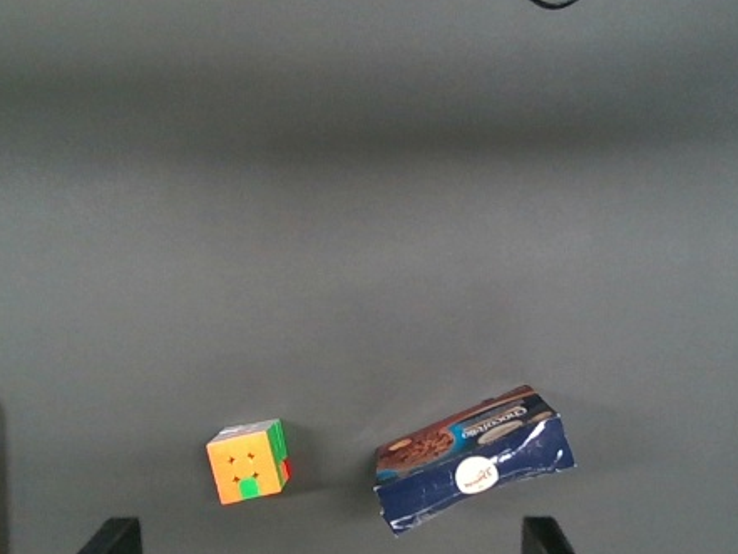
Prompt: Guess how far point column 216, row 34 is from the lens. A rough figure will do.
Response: Looks like 627 millimetres.

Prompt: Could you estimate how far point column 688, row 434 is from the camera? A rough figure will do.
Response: The camera is 624 millimetres from point column 688, row 434.

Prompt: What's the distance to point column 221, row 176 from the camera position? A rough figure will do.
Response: It's roughly 628 millimetres from the lens.

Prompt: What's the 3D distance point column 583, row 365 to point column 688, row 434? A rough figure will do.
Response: My estimate is 118 millimetres.

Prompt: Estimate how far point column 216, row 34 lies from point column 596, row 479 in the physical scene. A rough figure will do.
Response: roughly 550 millimetres

